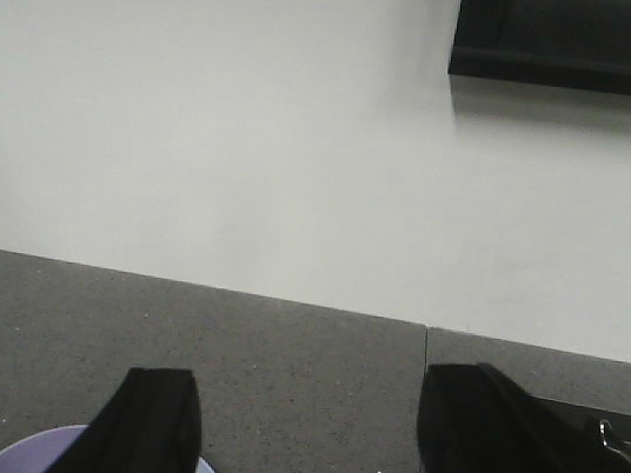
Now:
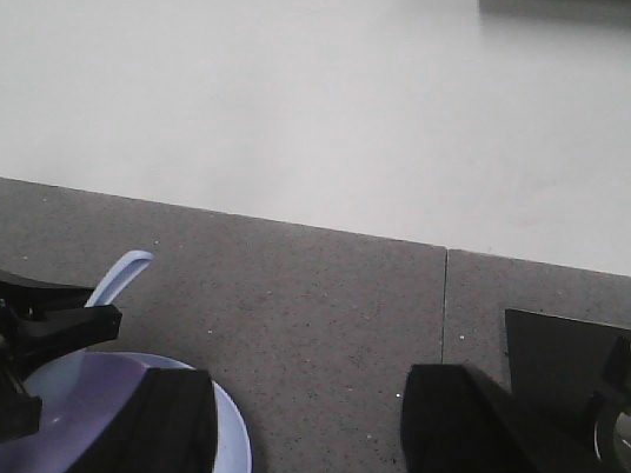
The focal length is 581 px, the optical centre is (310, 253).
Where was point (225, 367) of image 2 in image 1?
[210, 442]
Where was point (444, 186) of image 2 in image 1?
[423, 267]
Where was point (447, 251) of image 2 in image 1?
[428, 328]
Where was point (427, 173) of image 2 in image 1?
[408, 254]
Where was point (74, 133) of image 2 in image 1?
[72, 209]
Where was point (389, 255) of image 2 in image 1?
[371, 332]
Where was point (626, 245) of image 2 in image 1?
[596, 327]
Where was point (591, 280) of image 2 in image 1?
[564, 360]
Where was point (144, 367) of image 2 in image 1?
hidden
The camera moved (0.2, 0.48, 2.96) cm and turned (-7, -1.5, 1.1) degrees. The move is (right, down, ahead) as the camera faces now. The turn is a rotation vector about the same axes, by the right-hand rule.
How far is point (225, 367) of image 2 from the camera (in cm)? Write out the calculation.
Same point in image 1: (210, 442)
Lens distortion: small
Corrected for the turn = (210, 442) rotated by (7, 1.5, -1.1) degrees = (231, 367)
Parallax in x = 231 - 225 = 6 px, too small to triangulate
Estimated depth ≈ 51.8 cm
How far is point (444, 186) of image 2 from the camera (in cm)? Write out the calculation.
Same point in image 1: (423, 267)
Lens distortion: small
Corrected for the turn = (423, 267) rotated by (7, 1.5, -1.1) degrees = (439, 193)
Parallax in y = 193 - 186 = 7 px, too small to triangulate
Estimated depth ≈ 65.6 cm
